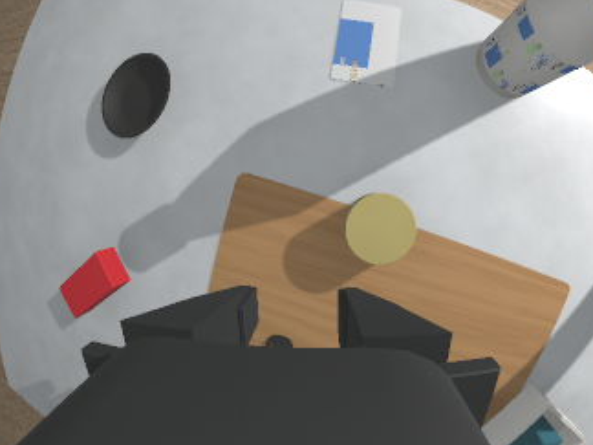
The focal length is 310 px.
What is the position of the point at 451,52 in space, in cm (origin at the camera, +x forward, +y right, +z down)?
(22.8, 13.6, -15.6)

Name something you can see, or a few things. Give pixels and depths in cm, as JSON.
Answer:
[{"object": "cylinder", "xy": [379, 227], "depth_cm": 22.5}, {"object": "block", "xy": [94, 281], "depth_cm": 27.0}, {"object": "bottle", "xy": [555, 32], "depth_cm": 11.5}, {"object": "card", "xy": [366, 43], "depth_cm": 23.8}, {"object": "bowl", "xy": [136, 96], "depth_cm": 27.1}, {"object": "tray", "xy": [520, 420], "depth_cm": 21.8}]

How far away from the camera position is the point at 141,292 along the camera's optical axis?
29.5 centimetres

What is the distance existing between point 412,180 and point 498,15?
110.9 centimetres

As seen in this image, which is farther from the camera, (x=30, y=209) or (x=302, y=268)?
(x=30, y=209)

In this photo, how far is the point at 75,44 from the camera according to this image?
0.926ft

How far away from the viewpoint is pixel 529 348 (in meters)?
0.241

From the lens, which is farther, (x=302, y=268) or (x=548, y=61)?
(x=302, y=268)

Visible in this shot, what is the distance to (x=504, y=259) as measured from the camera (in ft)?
0.784

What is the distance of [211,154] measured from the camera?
0.882ft

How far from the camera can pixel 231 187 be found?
269 millimetres

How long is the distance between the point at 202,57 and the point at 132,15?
12.5 centimetres

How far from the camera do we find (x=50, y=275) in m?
0.318

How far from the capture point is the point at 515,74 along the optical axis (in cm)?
18.1

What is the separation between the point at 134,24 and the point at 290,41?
0.186 m

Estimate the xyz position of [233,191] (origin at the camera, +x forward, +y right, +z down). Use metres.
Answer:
(0.268, -0.055, -0.027)

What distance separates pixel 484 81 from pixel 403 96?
8.1 cm

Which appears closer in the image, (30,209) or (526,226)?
(526,226)
